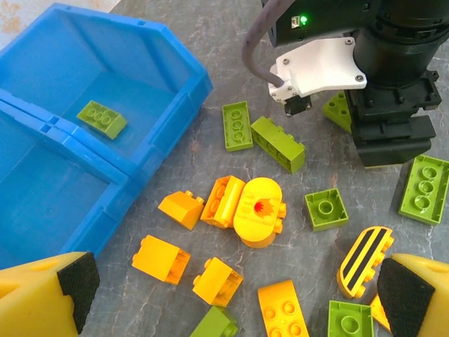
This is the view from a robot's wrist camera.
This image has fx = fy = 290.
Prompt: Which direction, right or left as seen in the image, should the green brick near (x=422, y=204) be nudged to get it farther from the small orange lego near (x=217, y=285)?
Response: right

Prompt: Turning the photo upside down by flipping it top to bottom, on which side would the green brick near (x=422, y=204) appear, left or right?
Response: right

